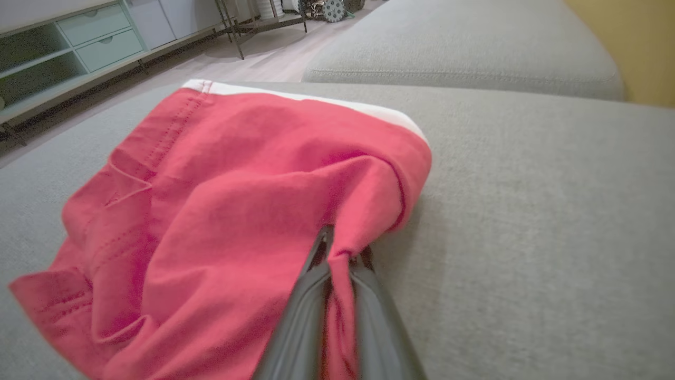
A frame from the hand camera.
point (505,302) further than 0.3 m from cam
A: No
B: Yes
A
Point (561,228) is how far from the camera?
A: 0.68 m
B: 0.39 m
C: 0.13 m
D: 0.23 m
C
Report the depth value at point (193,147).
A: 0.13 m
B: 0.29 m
A
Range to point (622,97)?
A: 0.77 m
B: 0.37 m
B
